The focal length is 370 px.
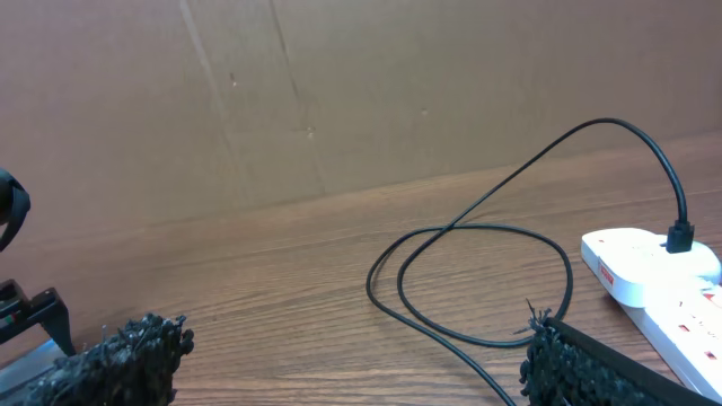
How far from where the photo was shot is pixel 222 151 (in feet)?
2.15

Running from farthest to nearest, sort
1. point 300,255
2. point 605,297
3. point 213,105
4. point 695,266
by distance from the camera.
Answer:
1. point 213,105
2. point 300,255
3. point 605,297
4. point 695,266

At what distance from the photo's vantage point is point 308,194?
67.1 cm

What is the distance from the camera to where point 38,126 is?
2.213 ft

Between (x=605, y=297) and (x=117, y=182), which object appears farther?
(x=117, y=182)

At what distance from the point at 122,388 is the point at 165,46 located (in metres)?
0.65

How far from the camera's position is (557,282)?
34.3cm

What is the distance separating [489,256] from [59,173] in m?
0.80

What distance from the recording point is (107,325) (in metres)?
0.46

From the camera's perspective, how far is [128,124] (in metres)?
0.65

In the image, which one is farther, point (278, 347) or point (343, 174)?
point (343, 174)

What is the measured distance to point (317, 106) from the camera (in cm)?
60.1

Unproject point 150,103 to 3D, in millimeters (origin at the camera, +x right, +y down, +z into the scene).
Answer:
(-359, -170, 631)

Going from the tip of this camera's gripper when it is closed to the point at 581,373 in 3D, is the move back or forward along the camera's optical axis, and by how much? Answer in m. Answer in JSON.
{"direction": "back", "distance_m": 0.020}

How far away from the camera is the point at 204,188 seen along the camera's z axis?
691 millimetres

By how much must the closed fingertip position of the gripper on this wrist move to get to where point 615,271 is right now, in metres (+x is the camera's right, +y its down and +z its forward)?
(0.195, 0.018, 0.180)

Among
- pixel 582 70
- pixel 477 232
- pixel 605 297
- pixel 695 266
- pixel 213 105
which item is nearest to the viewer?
pixel 695 266

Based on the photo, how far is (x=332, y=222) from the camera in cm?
56.3

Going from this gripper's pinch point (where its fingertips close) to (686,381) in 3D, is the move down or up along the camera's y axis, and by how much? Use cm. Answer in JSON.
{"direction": "down", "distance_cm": 8.1}

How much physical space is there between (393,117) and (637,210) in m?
0.35

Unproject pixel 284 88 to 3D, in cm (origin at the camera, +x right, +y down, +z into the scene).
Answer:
(-11.8, -18.3, 59.5)

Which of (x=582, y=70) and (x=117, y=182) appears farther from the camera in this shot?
(x=117, y=182)

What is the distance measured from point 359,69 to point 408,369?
17.27 inches

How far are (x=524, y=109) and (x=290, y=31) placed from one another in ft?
1.25

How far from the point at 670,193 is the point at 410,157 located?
34.6 centimetres

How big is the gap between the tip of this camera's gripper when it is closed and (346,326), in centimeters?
27.8

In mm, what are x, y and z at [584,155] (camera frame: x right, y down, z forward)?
(352, -72, 564)
